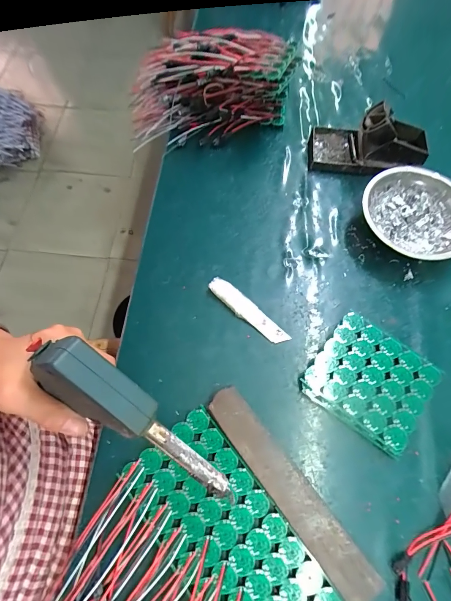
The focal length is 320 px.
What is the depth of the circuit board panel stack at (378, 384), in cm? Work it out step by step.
Edge pixels: (317, 353), (416, 423)
True size across the line of sight ≈ 12.4 cm
Size in pixels = √((416 - 317)² + (423 - 353)²) = 121 px
Depth = focal length · true size / size in pixels = 320 · 12.4 / 121 = 32.8 cm
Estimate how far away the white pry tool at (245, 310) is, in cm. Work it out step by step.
Edge pixels: (212, 279), (281, 342)
True size across the line of sight ≈ 10.4 cm
Size in pixels = √((281 - 212)² + (342 - 279)²) = 93 px
Depth = focal length · true size / size in pixels = 320 · 10.4 / 93 = 35.8 cm
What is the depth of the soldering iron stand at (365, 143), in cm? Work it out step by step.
Edge pixels: (307, 152), (424, 130)
True size across the line of sight ≈ 15.5 cm
Size in pixels = √((424 - 307)² + (152 - 130)²) = 119 px
Depth = focal length · true size / size in pixels = 320 · 15.5 / 119 = 41.7 cm
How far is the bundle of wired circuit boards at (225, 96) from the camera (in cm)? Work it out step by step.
Edge pixels: (133, 89), (288, 89)
True size across the line of sight ≈ 21.3 cm
Size in pixels = 288 - 133 = 155 px
Depth = focal length · true size / size in pixels = 320 · 21.3 / 155 = 44.0 cm
